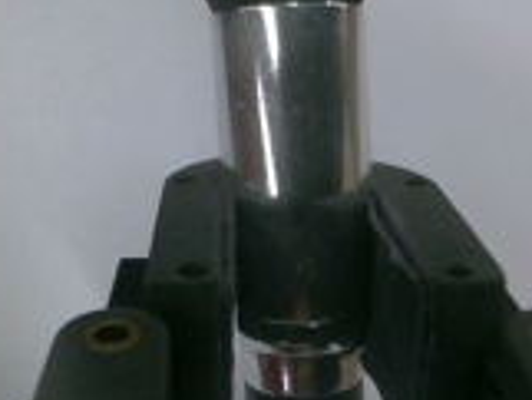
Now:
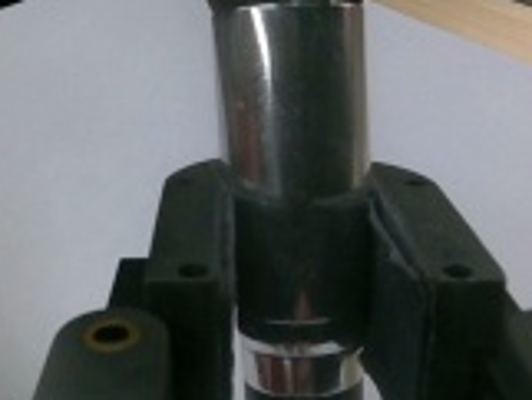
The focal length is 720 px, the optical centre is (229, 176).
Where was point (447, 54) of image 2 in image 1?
out of view
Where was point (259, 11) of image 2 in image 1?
moved
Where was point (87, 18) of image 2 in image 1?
out of view
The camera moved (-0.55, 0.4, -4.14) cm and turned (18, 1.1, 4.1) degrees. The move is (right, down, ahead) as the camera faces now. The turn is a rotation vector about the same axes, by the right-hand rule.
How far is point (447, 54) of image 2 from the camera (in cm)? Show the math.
Same point in image 1: out of view, so can't triangulate
Depth by eye ~ 39.3 cm
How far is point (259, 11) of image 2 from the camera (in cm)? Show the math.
Same point in image 1: it moved, so can't triangulate
Depth by eye ~ 7.5 cm
